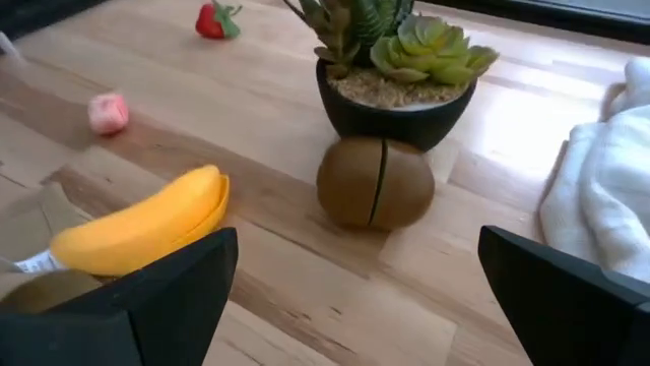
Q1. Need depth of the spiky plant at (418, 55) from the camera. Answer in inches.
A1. 7

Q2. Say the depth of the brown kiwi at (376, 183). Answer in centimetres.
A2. 17

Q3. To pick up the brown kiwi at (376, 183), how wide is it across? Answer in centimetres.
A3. 6

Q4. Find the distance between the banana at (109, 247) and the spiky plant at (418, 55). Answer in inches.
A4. 8

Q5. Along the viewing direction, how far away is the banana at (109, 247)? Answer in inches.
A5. 6

